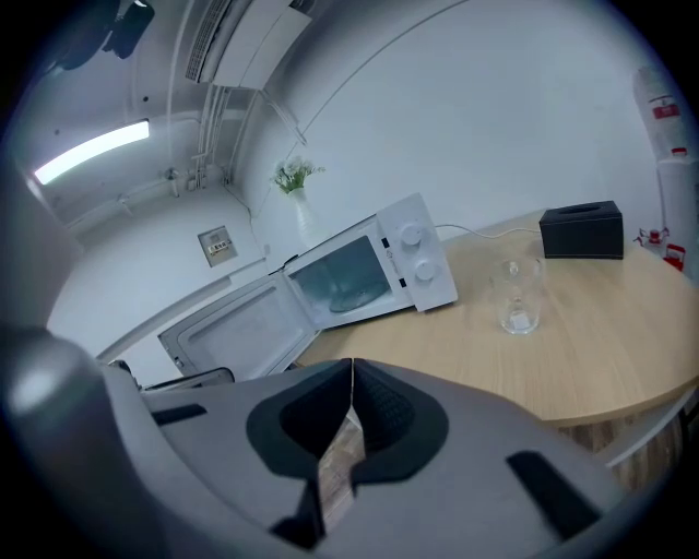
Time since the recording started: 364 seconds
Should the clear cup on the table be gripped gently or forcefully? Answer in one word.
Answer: Gently
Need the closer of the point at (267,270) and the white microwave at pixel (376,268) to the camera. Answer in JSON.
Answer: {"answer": "white microwave at pixel (376,268)"}
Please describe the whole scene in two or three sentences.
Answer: A white microwave with its door open sits on a light wood-coloured table, with a clear cup and a black box nearby. Behind it are white walls, a white vase of flowers and a lit ceiling lamp. Part of a grey and black gripper fills the bottom of the view.
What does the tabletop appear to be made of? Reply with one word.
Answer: Wood
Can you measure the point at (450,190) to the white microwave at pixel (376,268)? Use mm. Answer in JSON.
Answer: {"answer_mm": 708}
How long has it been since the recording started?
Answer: It has been 364 seconds since the recording started.
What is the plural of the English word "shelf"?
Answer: The plural of "shelf" is "shelves".
